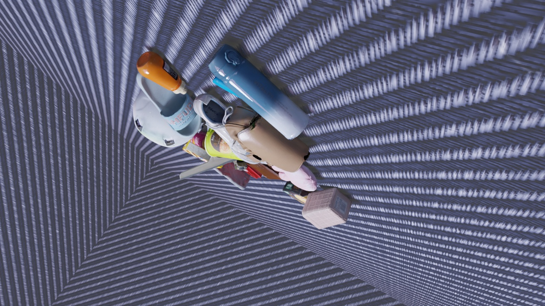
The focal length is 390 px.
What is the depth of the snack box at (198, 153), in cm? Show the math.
Edges: (184, 144), (209, 159)
Real size across the view ≈ 10.0 cm
Apparent size = sqrt((209 - 184)^2 + (159 - 144)^2) = 29 px
Distance = focal length * real size / apparent size = 390 * 10.0 / 29 = 134.5 cm
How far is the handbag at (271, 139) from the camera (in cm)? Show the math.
Edges: (224, 116), (302, 164)
Real size across the view ≈ 21.9 cm
Apparent size = sqrt((302 - 224)^2 + (164 - 116)^2) = 92 px
Distance = focal length * real size / apparent size = 390 * 21.9 / 92 = 92.8 cm
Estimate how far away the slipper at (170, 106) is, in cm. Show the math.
Edges: (138, 74), (183, 130)
Real size across the view ≈ 20.0 cm
Apparent size = sqrt((183 - 138)^2 + (130 - 74)^2) = 72 px
Distance = focal length * real size / apparent size = 390 * 20.0 / 72 = 108.3 cm
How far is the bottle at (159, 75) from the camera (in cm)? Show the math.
Edges: (136, 62), (187, 90)
Real size across the view ≈ 14.8 cm
Apparent size = sqrt((187 - 136)^2 + (90 - 62)^2) = 58 px
Distance = focal length * real size / apparent size = 390 * 14.8 / 58 = 99.5 cm
